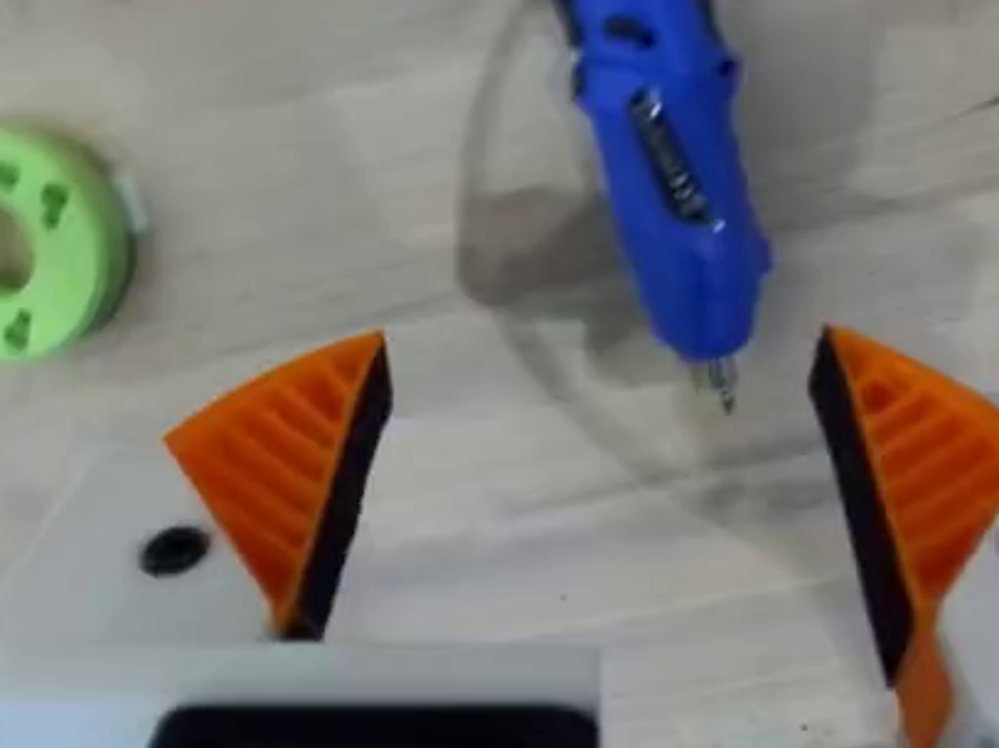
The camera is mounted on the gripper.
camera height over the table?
It's 341 millimeters up.
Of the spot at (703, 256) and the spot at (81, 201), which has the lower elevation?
It's the spot at (81, 201).
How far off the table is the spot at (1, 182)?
Its height is 18 millimeters.
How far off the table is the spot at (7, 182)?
It's 16 millimeters up.
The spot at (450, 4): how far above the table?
It's 0 millimeters up.
